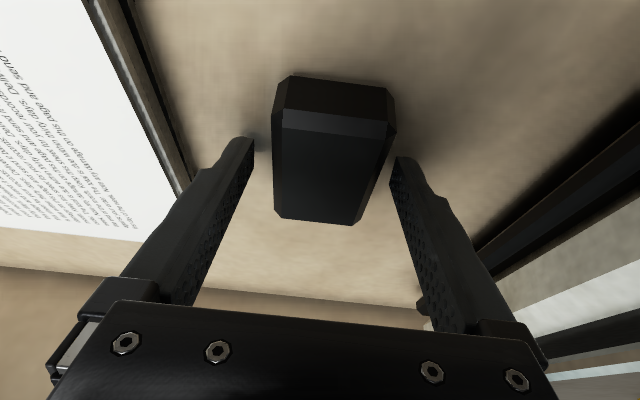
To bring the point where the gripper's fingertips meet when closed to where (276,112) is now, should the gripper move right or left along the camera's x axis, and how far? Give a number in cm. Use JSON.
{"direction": "left", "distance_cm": 1.9}

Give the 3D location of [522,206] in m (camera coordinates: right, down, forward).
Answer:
(0.129, 0.004, 0.208)

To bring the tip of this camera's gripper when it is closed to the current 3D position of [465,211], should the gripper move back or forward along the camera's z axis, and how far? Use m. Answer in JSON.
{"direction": "forward", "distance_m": 0.051}

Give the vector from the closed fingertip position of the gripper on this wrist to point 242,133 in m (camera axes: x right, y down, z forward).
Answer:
(-0.043, -0.015, 0.004)

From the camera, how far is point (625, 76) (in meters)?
0.129

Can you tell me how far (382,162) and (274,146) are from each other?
0.047 m

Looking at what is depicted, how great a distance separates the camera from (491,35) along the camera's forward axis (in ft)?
0.391

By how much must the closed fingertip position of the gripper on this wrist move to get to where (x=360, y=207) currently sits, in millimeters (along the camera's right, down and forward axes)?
(19, 23, 2)

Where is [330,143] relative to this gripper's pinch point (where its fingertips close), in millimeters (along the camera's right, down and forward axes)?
(2, -3, -38)

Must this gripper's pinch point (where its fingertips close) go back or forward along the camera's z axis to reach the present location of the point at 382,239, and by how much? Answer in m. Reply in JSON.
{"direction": "forward", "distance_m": 0.093}

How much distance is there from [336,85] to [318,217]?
0.073m

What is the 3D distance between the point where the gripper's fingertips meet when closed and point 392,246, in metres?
0.131

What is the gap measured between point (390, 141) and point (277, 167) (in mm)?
51

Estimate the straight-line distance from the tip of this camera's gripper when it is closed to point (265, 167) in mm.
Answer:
43

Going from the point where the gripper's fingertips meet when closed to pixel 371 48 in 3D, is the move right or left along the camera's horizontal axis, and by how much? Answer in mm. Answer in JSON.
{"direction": "right", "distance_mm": 18}

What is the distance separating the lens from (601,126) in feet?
0.493

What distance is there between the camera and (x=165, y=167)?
6.59 inches

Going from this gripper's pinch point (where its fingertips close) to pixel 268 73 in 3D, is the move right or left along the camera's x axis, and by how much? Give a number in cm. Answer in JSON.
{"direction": "left", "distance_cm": 2.4}

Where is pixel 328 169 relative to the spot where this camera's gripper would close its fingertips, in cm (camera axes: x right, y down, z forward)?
(0.2, 0.6, -2.4)

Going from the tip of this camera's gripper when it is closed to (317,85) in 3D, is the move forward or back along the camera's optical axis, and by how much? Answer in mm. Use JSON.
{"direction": "back", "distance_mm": 35}
